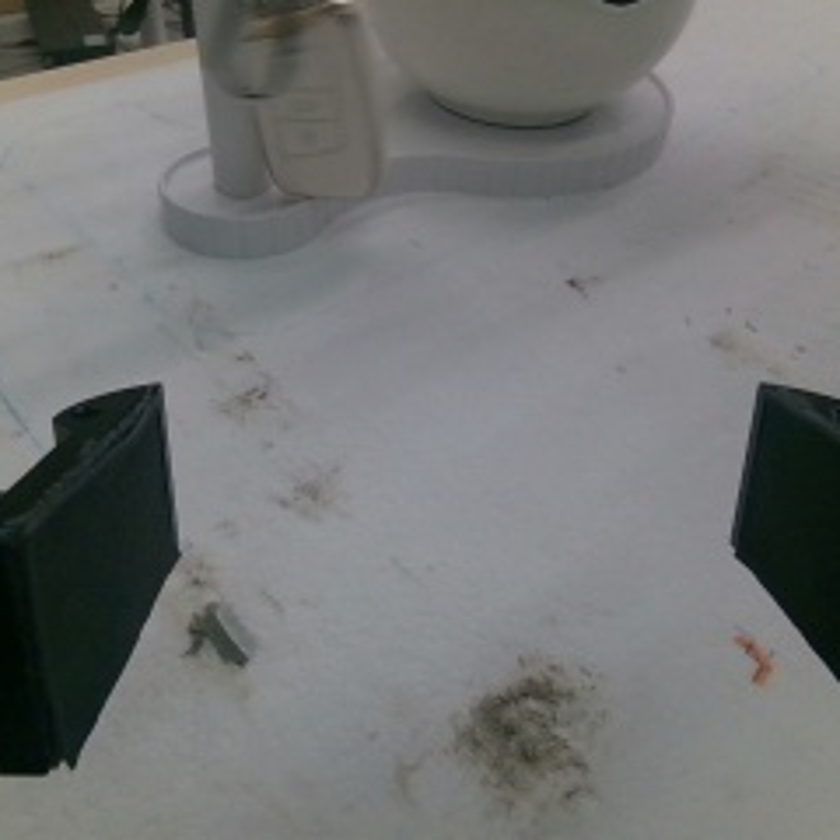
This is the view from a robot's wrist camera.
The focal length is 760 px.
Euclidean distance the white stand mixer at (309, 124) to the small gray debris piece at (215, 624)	0.161 m
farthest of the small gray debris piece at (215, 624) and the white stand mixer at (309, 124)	The white stand mixer
